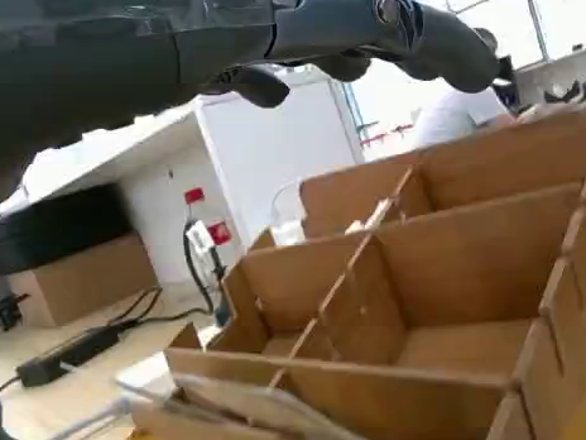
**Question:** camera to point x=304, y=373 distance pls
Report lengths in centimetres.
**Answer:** 18.5 centimetres

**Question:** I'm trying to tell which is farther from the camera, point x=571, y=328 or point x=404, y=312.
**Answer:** point x=404, y=312

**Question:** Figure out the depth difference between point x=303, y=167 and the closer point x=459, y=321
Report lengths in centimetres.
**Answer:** 36.2 centimetres

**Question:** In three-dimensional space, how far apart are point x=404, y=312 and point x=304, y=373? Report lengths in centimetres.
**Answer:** 7.7 centimetres

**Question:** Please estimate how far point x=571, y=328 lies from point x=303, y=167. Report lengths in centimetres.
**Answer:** 46.0 centimetres

